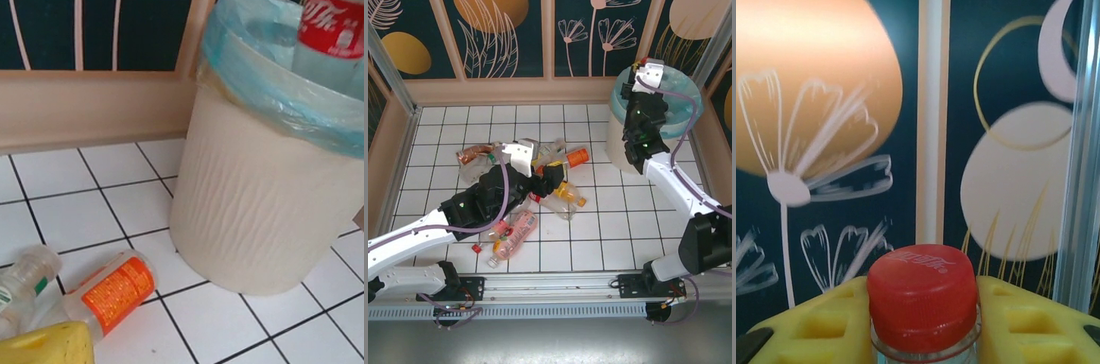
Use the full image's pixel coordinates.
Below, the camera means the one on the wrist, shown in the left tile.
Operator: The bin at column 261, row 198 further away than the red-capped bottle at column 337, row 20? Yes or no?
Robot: yes
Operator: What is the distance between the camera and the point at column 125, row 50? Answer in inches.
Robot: 26.0in
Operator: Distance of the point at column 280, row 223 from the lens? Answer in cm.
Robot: 43.6cm
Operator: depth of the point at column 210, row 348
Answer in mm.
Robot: 465mm
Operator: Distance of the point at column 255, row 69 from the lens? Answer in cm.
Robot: 36.1cm
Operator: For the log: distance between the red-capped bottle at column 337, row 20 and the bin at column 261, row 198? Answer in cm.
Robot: 18.6cm
